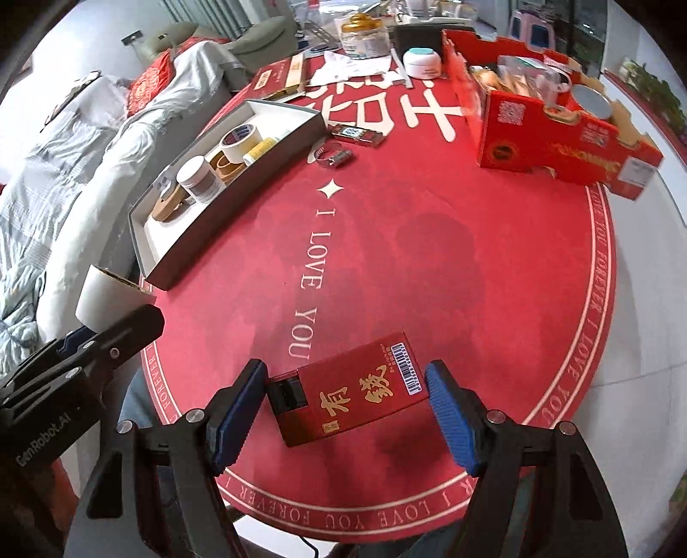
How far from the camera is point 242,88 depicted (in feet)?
3.921

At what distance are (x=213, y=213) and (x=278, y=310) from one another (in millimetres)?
141

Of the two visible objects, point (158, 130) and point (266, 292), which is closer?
point (266, 292)

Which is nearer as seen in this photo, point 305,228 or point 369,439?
point 369,439

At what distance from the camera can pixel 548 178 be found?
0.662 ft

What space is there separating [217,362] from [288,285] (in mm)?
97

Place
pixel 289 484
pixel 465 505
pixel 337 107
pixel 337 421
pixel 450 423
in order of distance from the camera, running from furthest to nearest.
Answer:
pixel 337 107 > pixel 289 484 > pixel 465 505 > pixel 337 421 > pixel 450 423

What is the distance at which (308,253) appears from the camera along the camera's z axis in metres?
0.230

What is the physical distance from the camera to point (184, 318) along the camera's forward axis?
0.240 m

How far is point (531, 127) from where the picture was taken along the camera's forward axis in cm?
15.8

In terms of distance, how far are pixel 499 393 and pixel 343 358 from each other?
4.80 inches

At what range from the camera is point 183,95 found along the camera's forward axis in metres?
0.842

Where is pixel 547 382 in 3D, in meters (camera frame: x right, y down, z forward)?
(0.146, 0.065, 0.144)

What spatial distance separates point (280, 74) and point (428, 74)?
31.1 centimetres

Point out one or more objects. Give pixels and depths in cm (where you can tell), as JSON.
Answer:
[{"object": "red carton", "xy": [558, 142]}, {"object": "hose clamp", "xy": [333, 156], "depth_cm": 25.6}, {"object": "table", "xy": [430, 266], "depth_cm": 19.9}, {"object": "red pack", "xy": [357, 391], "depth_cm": 10.6}, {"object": "grey tray", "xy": [202, 241], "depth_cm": 26.5}]

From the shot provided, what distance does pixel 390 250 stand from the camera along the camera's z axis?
21.3 cm

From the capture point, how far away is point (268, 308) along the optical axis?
21.9 cm

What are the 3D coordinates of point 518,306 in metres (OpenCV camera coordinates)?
(0.130, 0.010, 0.171)
